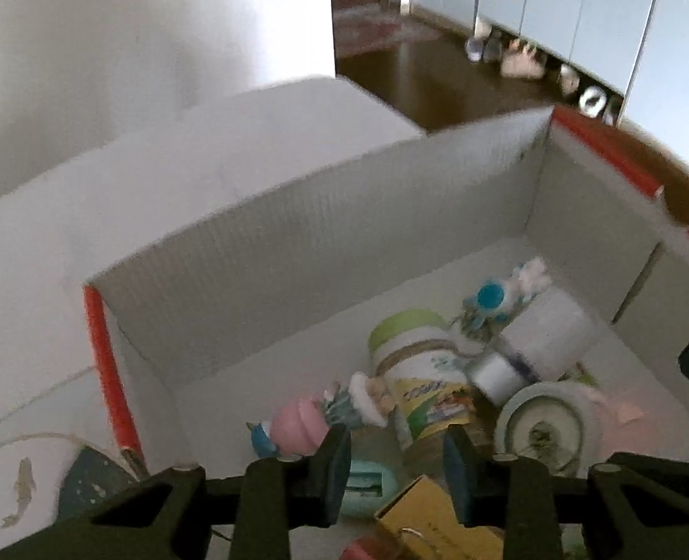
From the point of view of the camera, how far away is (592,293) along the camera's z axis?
10.89 inches

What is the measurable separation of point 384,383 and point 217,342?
0.10 meters

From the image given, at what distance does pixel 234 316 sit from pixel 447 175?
0.464 ft

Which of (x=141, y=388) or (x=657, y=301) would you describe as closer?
(x=141, y=388)

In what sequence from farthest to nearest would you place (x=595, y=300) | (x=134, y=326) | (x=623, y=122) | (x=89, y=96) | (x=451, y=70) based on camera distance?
(x=451, y=70)
(x=623, y=122)
(x=89, y=96)
(x=595, y=300)
(x=134, y=326)

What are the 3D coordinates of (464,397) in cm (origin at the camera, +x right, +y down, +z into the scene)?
(5.5, 5.4, 20.9)

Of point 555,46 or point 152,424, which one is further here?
point 555,46

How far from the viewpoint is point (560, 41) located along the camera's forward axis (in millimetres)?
1759

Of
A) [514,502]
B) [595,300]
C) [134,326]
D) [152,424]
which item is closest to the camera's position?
[514,502]

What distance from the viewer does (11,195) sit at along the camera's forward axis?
17.04 inches

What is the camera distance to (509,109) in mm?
1865

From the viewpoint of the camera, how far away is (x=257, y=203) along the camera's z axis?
0.701 ft

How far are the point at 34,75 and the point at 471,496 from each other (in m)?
1.17

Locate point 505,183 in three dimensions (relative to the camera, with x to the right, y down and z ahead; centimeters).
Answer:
(10.0, -6.2, 28.2)

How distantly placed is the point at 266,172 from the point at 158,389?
0.23 m

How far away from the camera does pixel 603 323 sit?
273 millimetres

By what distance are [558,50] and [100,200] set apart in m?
2.06

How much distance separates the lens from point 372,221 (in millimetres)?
257

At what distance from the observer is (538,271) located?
25.4 cm

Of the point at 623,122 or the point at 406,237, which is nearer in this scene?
the point at 406,237

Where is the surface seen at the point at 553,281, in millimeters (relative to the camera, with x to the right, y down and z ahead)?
(142, -1, 301)

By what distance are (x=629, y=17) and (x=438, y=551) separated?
1.96 metres

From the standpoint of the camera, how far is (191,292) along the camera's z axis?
226 millimetres
